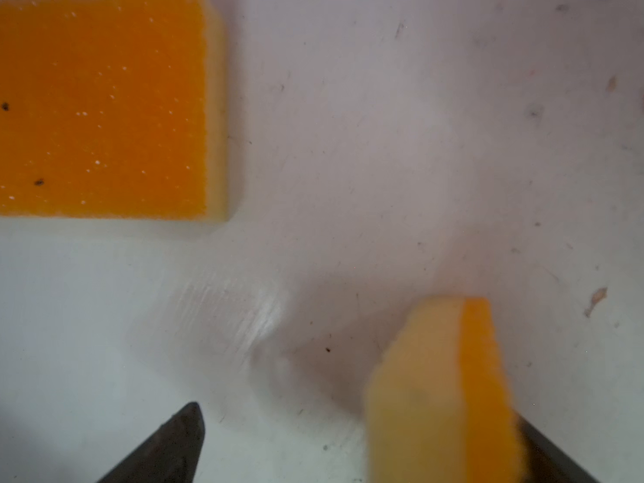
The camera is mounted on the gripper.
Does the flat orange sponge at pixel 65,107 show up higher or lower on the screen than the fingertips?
The flat orange sponge at pixel 65,107 is higher in the picture.
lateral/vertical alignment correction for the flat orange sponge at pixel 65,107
It needs 9.4 cm left and 8.5 cm up.
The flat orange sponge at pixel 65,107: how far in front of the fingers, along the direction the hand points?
4.9 cm.
